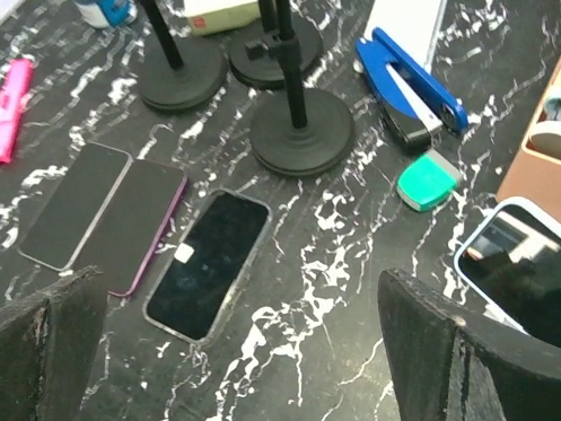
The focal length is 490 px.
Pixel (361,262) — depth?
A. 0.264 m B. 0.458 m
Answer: B
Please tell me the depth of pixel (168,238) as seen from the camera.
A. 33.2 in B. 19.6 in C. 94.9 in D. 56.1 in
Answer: B
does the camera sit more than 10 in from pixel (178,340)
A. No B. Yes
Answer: B
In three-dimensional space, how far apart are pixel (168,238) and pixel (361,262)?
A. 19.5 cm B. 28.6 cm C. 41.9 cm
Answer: A
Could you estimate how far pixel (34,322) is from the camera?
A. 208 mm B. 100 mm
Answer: B
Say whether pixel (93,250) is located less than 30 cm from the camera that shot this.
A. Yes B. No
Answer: B
